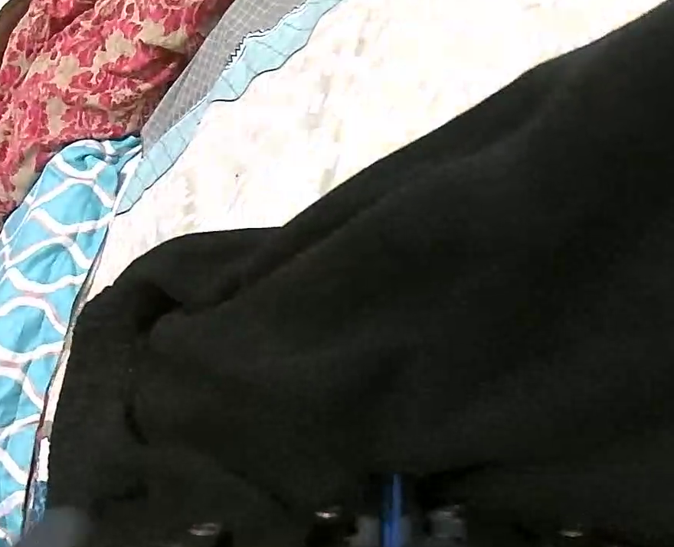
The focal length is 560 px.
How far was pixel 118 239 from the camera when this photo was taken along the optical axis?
60.7 cm

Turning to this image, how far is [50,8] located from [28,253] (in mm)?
535

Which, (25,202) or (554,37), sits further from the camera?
(25,202)

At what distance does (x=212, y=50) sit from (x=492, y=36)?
45.2cm

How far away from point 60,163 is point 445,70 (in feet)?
2.302

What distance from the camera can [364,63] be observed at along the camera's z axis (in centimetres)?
28.3

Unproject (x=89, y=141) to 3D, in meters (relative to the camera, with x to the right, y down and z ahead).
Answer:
(-0.362, -0.202, 0.772)

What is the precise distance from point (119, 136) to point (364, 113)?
0.622 meters

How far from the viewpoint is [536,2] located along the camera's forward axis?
0.196m

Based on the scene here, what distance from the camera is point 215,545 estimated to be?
80mm

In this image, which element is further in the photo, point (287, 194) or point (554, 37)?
point (287, 194)

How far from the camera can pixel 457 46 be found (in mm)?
221

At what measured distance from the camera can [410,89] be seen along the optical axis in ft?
0.765

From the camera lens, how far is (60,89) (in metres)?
0.787

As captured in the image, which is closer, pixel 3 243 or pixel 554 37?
pixel 554 37

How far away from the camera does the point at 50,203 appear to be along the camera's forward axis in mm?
721

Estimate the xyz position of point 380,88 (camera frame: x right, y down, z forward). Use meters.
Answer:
(0.018, -0.086, 0.255)
